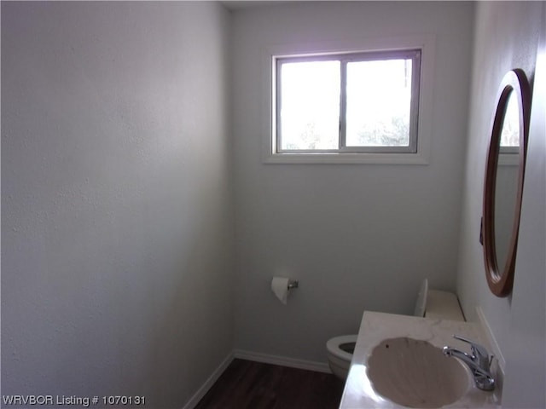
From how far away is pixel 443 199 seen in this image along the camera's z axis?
7.63 feet

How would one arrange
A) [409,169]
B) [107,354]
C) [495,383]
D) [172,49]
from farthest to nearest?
[409,169]
[172,49]
[107,354]
[495,383]

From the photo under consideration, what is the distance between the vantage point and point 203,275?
2348 mm

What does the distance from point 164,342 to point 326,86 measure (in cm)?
191

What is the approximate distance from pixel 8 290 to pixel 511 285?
149 centimetres

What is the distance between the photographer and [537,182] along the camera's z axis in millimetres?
700

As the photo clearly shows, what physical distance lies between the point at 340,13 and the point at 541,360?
2304 millimetres

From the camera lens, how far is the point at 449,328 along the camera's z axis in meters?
1.55

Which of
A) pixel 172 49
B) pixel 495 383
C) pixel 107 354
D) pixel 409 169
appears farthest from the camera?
pixel 409 169

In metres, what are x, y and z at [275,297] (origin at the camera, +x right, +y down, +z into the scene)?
(0.02, 0.68, 2.73)

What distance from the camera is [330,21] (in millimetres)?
2412

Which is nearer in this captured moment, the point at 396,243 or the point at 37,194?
the point at 37,194

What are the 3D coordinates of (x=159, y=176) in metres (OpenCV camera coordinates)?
(-0.56, -0.14, 1.86)

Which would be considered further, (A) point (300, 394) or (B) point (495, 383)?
(A) point (300, 394)

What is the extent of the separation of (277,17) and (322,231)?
4.83 ft

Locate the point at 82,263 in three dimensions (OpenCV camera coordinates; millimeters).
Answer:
(-720, 224, 1412)

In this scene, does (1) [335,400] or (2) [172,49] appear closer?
(2) [172,49]

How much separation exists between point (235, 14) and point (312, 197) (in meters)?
1.36

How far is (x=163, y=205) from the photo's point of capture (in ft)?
6.26

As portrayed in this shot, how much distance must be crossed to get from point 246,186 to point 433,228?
1.28 meters

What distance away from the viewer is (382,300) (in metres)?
2.52

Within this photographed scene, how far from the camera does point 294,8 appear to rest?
96.7 inches

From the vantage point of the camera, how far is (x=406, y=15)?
7.48 ft
